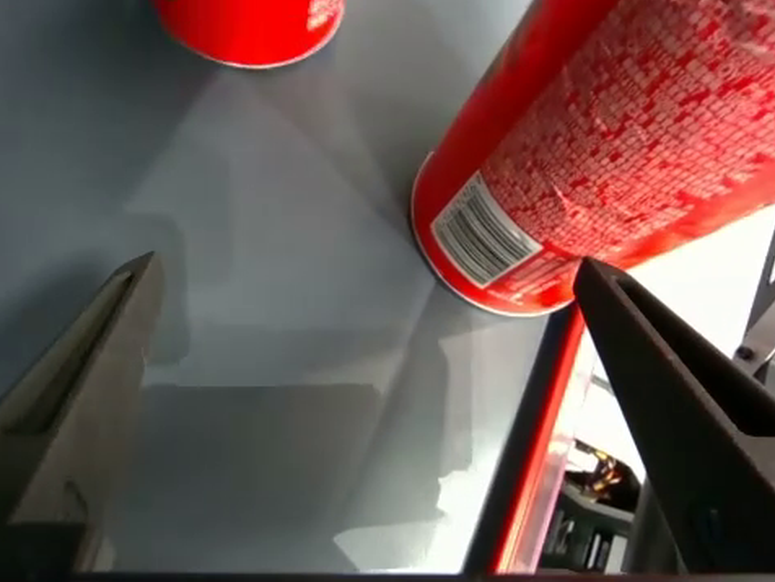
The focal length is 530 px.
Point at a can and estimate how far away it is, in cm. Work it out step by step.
Pixel: (248, 30)
Endpoints: (168, 31), (334, 31)
Apparent size = 334 - 168 = 166 px
Physical size: about 5.4 cm
Depth = focal length * physical size / apparent size = 530 * 5.4 / 166 = 17.2 cm
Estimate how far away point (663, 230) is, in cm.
10.5
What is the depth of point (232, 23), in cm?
15.7
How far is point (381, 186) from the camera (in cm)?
17.4
